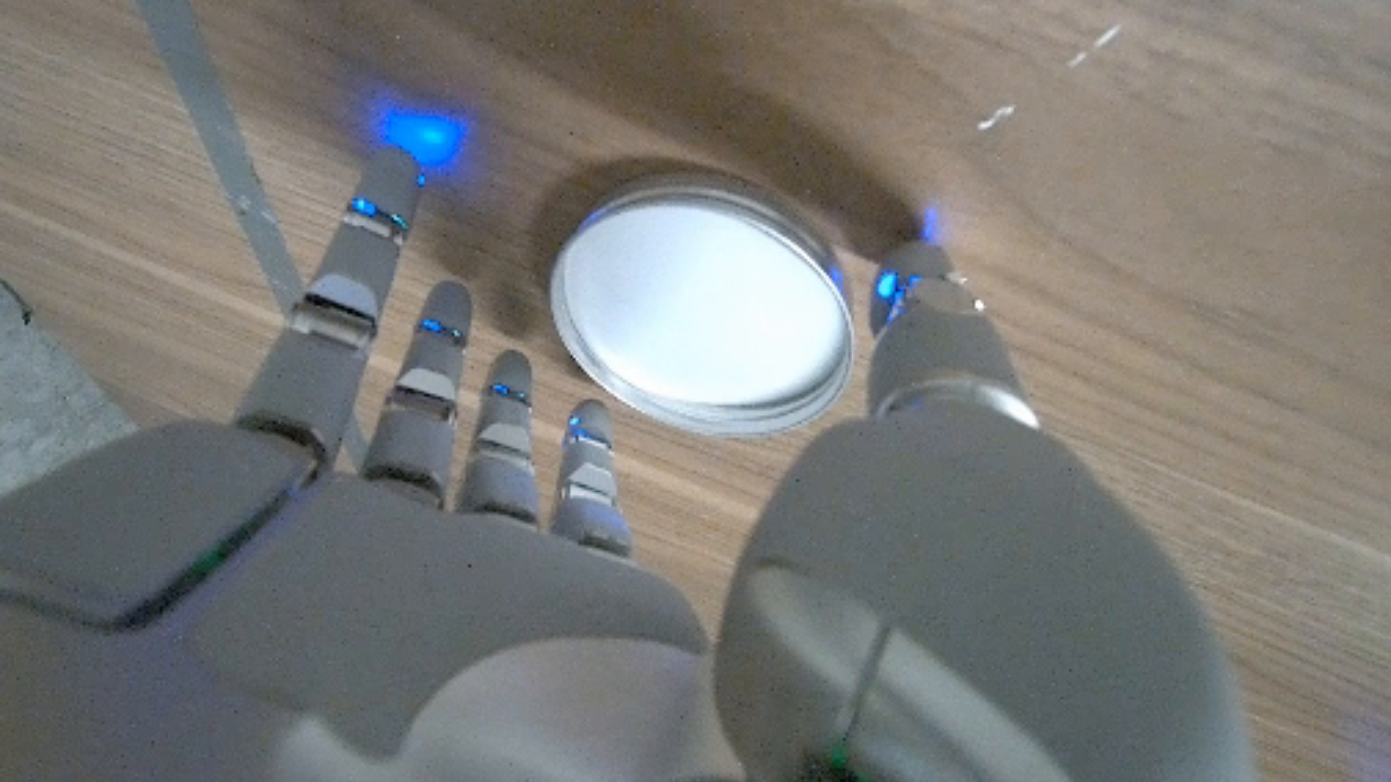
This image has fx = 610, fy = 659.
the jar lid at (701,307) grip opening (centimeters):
8
